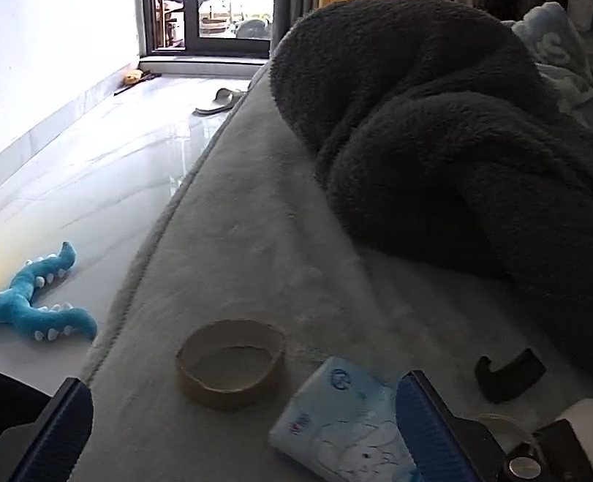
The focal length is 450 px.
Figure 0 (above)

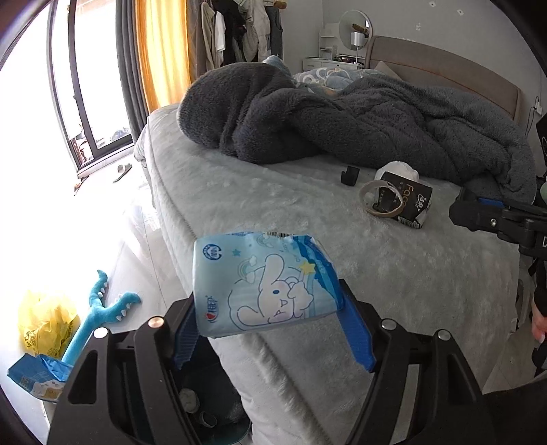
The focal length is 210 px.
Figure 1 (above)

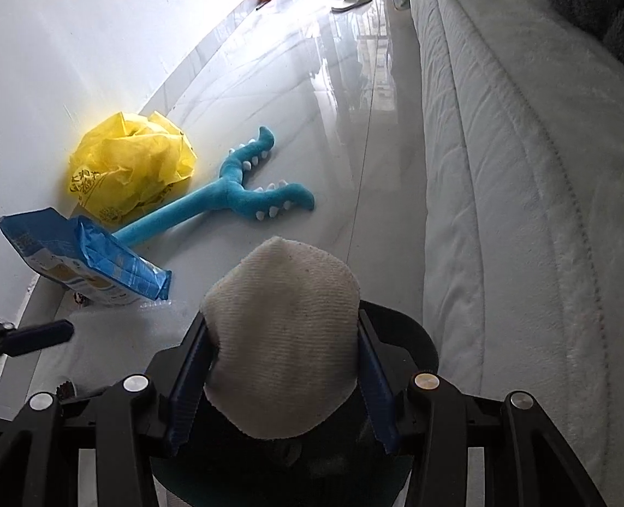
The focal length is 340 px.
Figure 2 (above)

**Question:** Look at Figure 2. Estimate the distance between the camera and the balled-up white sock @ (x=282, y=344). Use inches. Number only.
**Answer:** 4.1

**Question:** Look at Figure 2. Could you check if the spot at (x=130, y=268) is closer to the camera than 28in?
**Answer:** Yes.

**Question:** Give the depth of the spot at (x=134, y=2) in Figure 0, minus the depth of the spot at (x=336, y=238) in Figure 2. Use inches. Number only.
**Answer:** 50.9

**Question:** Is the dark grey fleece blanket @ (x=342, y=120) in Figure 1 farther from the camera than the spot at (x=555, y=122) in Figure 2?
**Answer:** Yes.

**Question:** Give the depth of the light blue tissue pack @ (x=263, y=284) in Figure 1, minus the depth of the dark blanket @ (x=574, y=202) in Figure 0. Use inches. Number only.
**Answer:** -5.5

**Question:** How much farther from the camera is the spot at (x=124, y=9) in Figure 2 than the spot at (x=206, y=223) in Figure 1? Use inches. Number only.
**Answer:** 18.8

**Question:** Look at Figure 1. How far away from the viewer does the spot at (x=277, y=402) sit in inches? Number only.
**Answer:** 4.5

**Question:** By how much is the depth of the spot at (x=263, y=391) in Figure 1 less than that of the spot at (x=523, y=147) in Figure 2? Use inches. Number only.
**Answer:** 0.9

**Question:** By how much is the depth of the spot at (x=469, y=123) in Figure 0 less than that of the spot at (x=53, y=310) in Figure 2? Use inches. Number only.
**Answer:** 16.9

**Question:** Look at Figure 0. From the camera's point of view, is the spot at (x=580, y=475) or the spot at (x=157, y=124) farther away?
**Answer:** spot at (x=157, y=124)

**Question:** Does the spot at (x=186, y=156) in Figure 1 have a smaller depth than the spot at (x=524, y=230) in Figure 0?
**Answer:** No.

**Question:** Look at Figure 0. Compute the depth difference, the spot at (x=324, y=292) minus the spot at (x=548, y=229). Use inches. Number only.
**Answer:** 1.7

